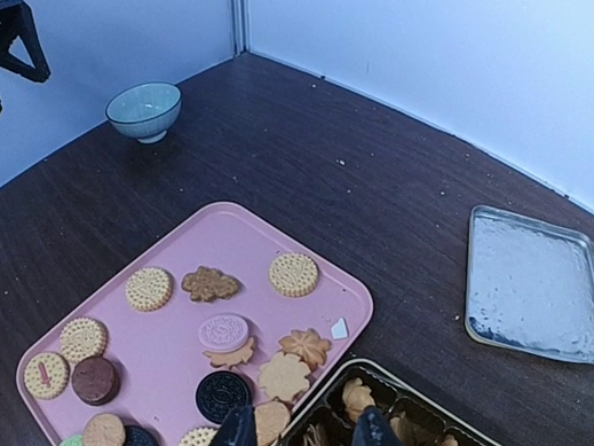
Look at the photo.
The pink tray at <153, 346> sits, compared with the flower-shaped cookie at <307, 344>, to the left in the photo.
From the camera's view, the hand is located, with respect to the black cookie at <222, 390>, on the right.
